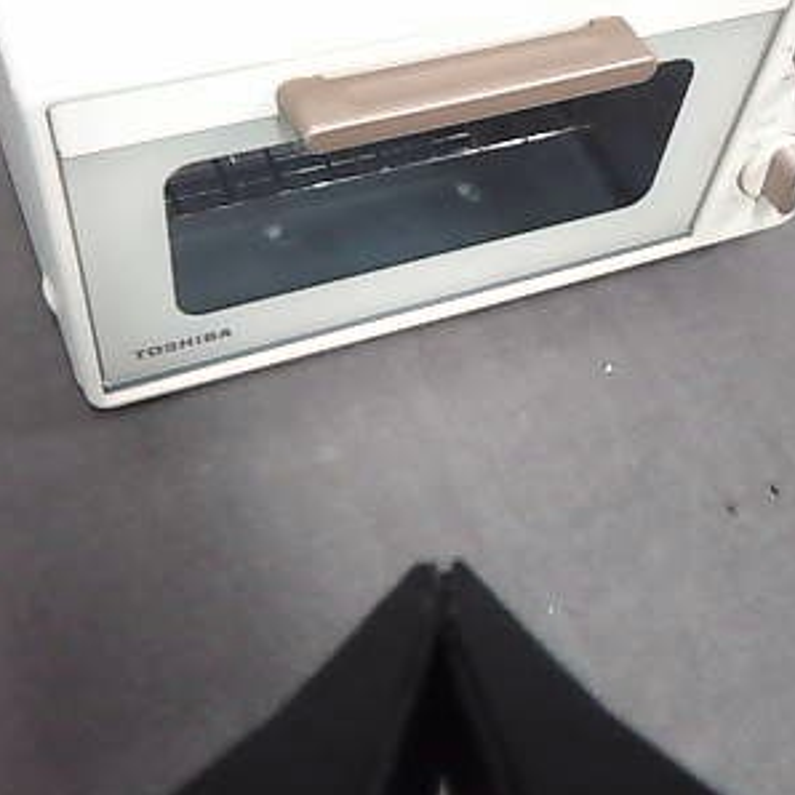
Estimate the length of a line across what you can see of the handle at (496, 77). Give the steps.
Physical size ≈ 13.4 cm
Endpoints: (287, 119), (648, 48)
Size in the image = √((648 − 287)² + (119 − 48)²) = 368 px
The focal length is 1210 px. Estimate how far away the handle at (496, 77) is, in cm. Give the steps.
Distance from the camera = focal length × physical size ÷ size in the image = 1210 × 13.4 ÷ 368 = 44.1 cm
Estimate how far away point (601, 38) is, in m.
0.436
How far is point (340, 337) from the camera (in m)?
0.546
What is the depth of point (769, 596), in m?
0.526
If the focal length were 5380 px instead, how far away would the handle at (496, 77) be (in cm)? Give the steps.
Distance from the camera = focal length × physical size ÷ size in the image = 5380 × 13.4 ÷ 368 = 195.9 cm
